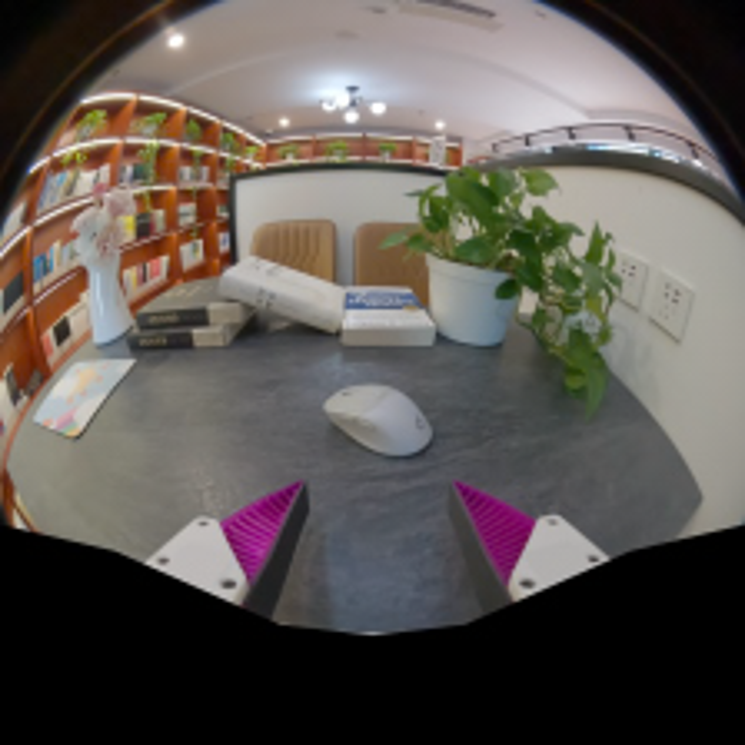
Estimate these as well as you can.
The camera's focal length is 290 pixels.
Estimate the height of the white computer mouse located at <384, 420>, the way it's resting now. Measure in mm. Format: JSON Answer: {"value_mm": 38}
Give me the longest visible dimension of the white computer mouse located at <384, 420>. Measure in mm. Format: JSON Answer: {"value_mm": 93}
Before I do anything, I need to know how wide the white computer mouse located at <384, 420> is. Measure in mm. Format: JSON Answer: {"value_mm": 55}
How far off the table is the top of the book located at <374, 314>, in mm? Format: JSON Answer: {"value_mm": 34}
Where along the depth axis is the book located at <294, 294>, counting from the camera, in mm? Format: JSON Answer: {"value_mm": 434}
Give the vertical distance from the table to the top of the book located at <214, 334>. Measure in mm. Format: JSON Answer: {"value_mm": 33}
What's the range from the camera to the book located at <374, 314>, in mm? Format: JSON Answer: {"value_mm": 462}
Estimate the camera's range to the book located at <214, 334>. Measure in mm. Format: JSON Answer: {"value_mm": 409}
